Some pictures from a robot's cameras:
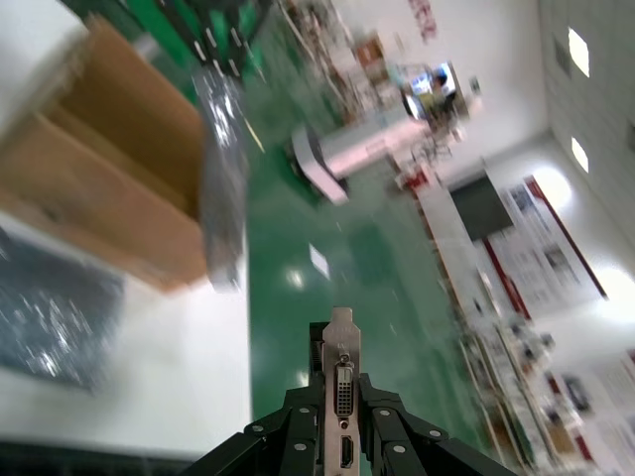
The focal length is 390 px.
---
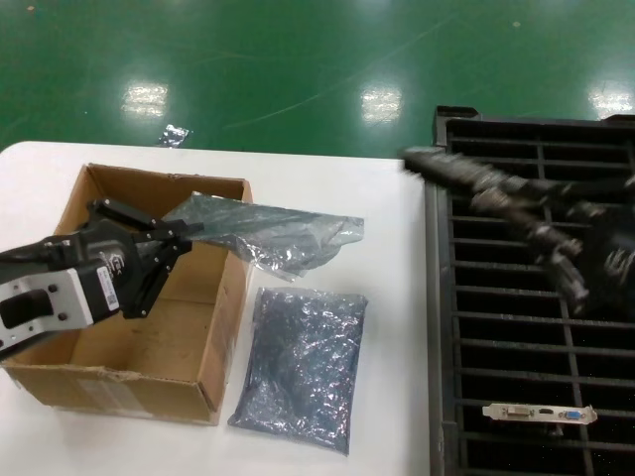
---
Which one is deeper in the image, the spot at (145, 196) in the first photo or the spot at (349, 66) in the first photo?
spot at (349, 66) in the first photo
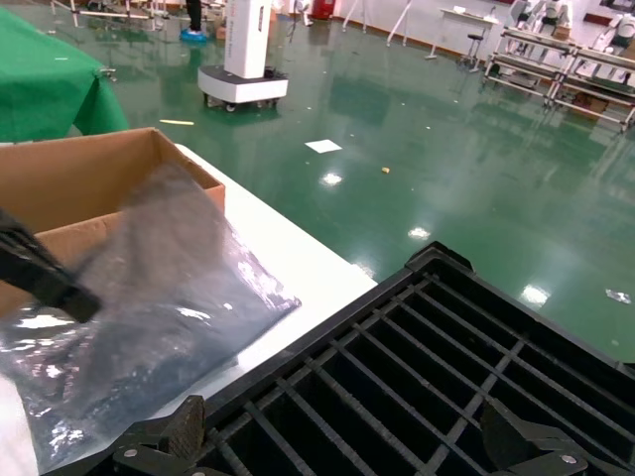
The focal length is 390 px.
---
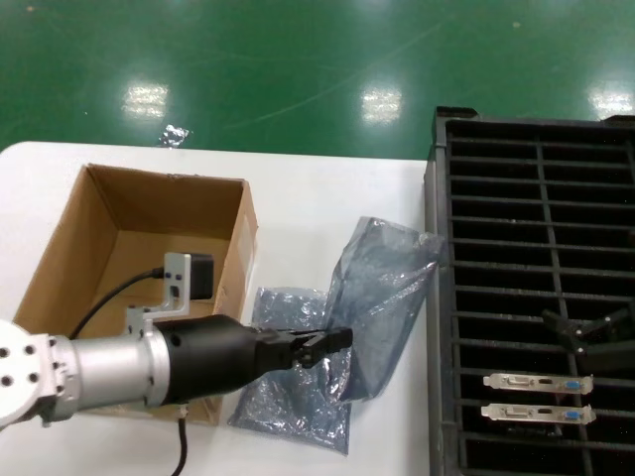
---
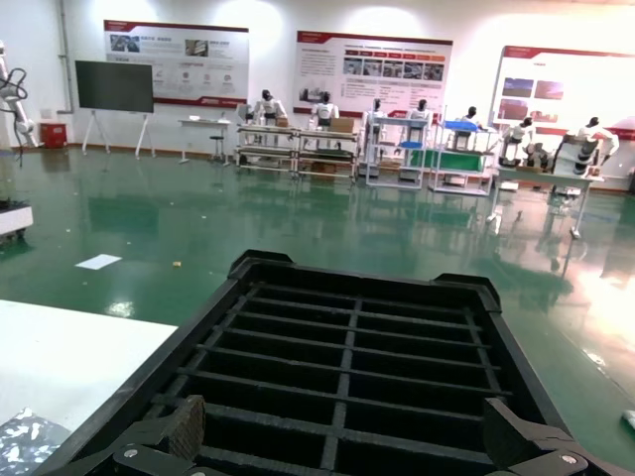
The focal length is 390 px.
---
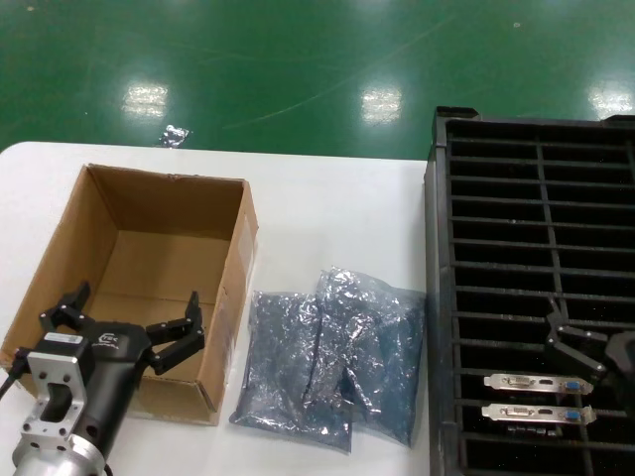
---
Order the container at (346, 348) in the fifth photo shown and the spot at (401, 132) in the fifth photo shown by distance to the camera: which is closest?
container at (346, 348) in the fifth photo shown
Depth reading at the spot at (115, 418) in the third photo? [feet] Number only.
1.4
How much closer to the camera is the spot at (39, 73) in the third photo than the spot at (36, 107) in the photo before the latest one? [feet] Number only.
16.3
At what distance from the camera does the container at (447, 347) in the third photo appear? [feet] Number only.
1.5
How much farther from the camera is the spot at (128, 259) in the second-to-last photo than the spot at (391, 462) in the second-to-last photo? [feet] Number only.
8.2
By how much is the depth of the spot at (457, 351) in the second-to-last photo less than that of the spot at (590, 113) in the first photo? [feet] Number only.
18.3
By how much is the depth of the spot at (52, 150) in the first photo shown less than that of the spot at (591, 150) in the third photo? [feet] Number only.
13.0
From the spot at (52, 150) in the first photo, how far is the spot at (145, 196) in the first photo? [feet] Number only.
0.3
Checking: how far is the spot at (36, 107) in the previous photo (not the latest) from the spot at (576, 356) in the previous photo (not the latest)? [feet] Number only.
25.5
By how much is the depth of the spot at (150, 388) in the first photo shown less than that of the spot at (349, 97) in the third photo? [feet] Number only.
12.0
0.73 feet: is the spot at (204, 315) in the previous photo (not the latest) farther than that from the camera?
Yes.
